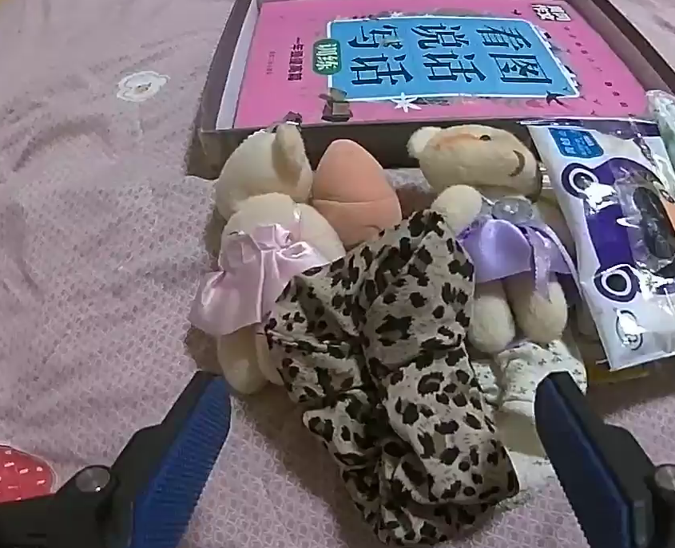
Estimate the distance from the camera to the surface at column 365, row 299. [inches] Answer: ~5.9 in.
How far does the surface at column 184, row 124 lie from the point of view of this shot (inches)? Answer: ~11.3 in.
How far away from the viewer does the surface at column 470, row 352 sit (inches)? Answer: ~6.6 in.
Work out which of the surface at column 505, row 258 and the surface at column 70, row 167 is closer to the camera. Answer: The surface at column 505, row 258.
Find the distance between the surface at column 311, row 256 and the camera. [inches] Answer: ~7.2 in.
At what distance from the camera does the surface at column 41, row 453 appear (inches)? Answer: ~7.1 in.
